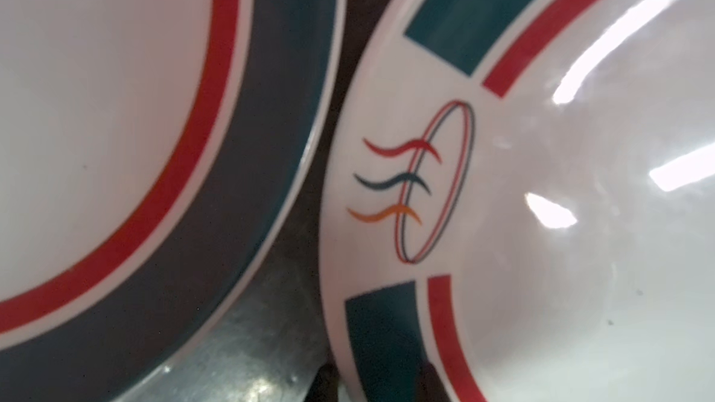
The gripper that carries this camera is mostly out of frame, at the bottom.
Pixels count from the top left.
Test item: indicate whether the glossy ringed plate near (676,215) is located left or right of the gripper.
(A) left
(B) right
(B) right
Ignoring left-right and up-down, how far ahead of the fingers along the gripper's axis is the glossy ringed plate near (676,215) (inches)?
0.4 inches
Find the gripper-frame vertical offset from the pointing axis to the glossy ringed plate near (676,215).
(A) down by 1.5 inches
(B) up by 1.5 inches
(B) up by 1.5 inches
